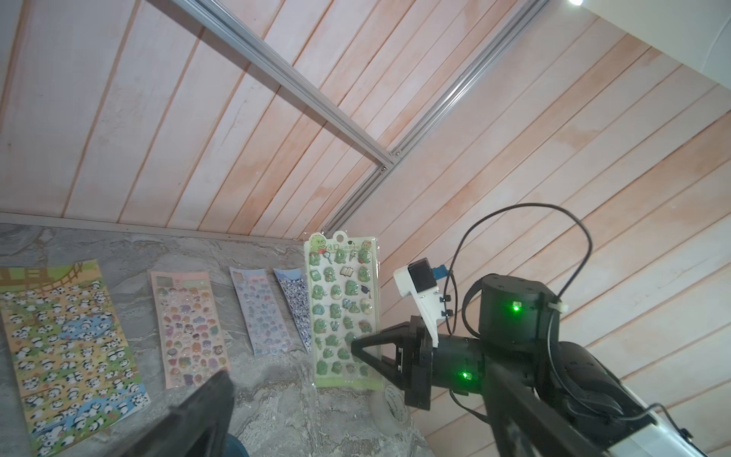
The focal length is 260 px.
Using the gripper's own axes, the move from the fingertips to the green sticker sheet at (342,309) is 22 millimetres to the left, 140 millimetres down and 189 millimetres forward.
